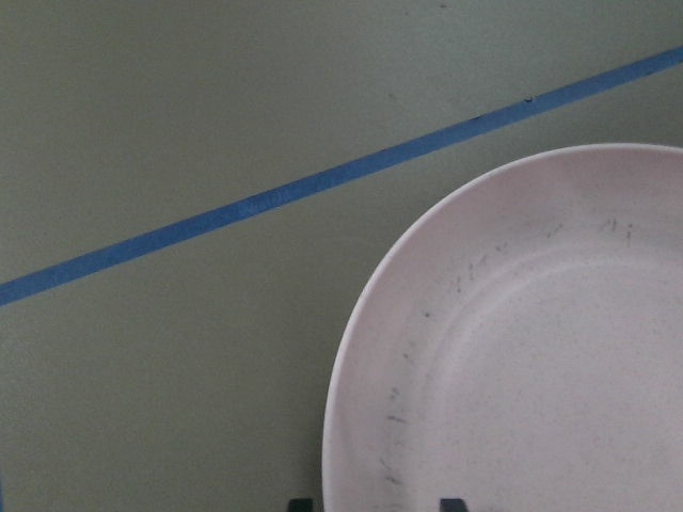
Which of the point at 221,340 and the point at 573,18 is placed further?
the point at 573,18

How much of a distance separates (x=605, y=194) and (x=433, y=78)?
0.333ft

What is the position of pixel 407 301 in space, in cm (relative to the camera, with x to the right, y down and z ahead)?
(2.4, 1.6, 18.2)

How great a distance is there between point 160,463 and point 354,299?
9.3 cm

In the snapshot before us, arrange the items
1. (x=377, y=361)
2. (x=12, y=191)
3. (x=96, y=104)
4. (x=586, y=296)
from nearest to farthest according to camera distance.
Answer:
(x=377, y=361)
(x=586, y=296)
(x=12, y=191)
(x=96, y=104)

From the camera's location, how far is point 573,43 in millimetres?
256

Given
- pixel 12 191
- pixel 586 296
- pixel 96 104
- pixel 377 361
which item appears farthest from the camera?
pixel 96 104

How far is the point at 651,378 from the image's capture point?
7.15 inches

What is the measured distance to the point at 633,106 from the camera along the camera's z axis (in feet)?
0.782

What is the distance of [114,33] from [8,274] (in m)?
0.141

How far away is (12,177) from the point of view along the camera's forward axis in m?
0.227

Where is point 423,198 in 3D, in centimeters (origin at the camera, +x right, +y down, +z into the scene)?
(3.6, -2.6, 21.9)

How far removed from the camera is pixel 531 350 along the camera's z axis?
0.186m

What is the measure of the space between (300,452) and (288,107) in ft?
0.517

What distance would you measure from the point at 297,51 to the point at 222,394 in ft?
0.573

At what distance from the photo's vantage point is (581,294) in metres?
0.195

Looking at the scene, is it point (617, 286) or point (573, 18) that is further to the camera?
point (573, 18)

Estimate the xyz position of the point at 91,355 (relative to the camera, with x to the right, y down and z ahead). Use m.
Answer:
(-0.097, 0.038, 0.192)

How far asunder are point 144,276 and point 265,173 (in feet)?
0.226

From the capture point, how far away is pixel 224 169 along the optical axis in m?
0.227

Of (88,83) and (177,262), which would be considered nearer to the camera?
(177,262)

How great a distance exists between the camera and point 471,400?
0.588 feet

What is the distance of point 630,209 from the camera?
0.197 meters
